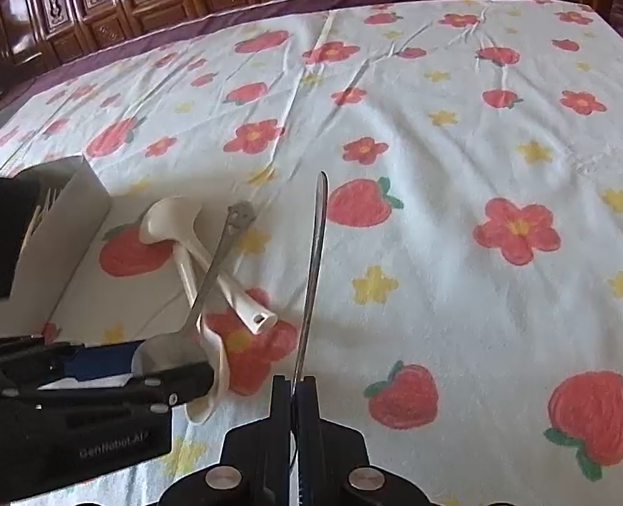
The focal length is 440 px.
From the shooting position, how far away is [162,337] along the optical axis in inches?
9.06

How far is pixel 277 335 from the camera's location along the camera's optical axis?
0.797 ft

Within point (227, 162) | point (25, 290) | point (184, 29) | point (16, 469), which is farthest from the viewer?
point (184, 29)

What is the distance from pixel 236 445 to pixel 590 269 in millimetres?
225

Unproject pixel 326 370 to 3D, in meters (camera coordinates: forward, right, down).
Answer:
(0.222, 0.008, 0.060)

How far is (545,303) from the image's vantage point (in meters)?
0.216

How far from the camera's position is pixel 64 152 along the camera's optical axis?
0.508 meters

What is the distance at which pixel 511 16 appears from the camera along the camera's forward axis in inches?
19.16

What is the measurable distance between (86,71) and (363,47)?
3.704ft

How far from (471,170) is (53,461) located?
298 mm

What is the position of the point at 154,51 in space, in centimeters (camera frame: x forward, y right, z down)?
(69.9, -27.7, -36.6)

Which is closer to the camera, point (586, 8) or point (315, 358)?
point (315, 358)

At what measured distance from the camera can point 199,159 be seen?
39.1 centimetres

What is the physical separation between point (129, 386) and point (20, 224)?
0.270 feet

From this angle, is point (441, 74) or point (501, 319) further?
point (441, 74)

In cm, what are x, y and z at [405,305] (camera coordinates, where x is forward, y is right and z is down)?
(23.7, 5.2, 2.8)

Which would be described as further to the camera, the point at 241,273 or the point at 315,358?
the point at 241,273

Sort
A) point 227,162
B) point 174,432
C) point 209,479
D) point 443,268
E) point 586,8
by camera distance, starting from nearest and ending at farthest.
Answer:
1. point 209,479
2. point 174,432
3. point 443,268
4. point 227,162
5. point 586,8

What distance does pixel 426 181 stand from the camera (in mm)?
300

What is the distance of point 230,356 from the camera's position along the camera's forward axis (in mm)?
241

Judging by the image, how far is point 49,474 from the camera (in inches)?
4.40

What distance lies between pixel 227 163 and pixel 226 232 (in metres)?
0.089

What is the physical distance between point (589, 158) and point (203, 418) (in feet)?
1.044
